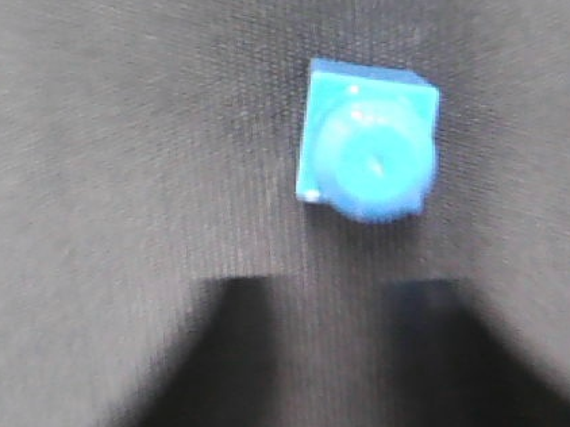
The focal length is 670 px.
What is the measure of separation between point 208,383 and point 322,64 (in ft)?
0.360

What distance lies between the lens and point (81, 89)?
0.199 metres

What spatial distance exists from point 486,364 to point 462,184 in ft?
0.387

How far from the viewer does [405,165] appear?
15.3cm

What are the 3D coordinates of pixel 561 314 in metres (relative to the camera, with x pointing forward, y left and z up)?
(0.211, -0.087, -0.032)

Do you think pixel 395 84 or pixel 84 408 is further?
pixel 84 408

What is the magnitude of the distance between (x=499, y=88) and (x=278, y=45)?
2.56 inches

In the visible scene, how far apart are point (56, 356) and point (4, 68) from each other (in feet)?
0.303

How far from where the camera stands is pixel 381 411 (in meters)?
0.232

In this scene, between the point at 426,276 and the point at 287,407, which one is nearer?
the point at 426,276

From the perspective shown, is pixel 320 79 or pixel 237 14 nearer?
pixel 320 79

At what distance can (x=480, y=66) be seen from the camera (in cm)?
18.8

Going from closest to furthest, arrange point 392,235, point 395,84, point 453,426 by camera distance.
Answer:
point 453,426
point 395,84
point 392,235

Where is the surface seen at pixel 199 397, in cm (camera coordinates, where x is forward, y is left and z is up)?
(8.7, 1.0, -2.3)

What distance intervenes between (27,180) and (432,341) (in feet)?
0.487

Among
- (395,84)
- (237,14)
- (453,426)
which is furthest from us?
(237,14)

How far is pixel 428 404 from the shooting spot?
99 mm

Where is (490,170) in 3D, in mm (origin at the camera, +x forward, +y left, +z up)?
(198, -62, 13)

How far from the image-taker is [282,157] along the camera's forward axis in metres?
0.201

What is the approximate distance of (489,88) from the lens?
7.47 inches

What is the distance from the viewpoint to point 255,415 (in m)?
0.094

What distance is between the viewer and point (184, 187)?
8.13 inches

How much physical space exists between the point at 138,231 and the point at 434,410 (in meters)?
0.135
